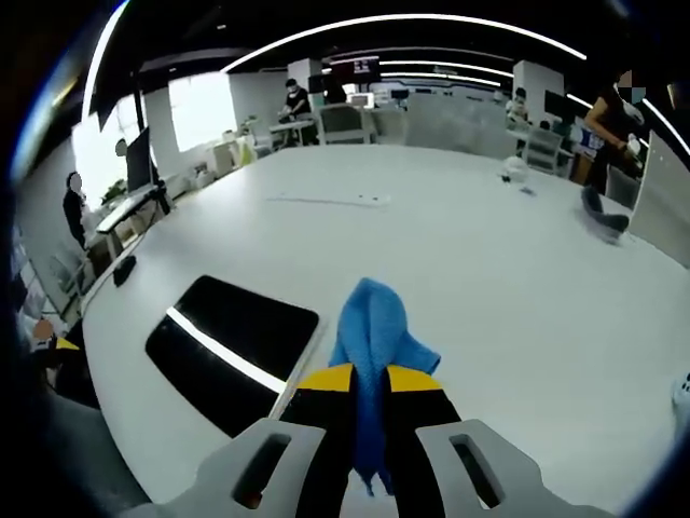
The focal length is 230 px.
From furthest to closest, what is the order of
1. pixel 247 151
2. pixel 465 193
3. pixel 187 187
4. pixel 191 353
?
pixel 187 187 → pixel 247 151 → pixel 465 193 → pixel 191 353

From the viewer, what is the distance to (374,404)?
9.0 cm

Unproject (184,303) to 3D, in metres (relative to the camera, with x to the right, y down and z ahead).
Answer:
(-0.246, 0.056, 0.253)

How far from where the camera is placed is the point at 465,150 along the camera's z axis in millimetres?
818

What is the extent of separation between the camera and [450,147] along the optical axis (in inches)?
32.83

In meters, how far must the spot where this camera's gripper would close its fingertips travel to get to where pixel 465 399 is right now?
0.102

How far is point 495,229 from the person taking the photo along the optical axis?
0.344 metres

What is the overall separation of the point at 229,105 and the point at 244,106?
40.3cm

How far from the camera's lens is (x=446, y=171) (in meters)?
0.597

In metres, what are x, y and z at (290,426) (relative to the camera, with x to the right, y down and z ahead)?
(-0.021, 0.051, 0.056)

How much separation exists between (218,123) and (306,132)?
238.1 centimetres

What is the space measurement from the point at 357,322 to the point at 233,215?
1.531 ft

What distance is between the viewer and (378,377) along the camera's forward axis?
0.099 meters

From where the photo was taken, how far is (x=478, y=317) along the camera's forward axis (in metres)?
0.216

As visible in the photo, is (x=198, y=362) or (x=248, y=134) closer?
(x=198, y=362)

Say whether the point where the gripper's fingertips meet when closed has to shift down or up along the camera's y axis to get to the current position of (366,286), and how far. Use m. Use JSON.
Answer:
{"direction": "up", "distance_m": 0.042}

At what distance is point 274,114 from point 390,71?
10.883ft

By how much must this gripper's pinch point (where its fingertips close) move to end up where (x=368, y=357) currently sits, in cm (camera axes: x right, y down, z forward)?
(-0.6, -0.9, -2.0)

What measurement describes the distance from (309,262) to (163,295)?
0.868ft

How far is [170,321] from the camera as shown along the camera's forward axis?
0.229 meters

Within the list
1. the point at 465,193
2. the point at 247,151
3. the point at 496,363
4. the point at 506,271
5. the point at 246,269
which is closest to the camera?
the point at 496,363

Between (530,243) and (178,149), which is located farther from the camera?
(178,149)

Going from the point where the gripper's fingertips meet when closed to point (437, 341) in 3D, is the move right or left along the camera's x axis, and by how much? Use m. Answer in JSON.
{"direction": "right", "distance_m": 0.065}

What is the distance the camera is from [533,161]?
1.761 meters

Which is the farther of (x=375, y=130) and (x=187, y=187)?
(x=187, y=187)

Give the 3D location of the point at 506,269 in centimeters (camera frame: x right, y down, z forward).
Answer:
(20.5, 0.7, 26.8)

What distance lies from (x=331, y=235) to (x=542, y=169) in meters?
2.697
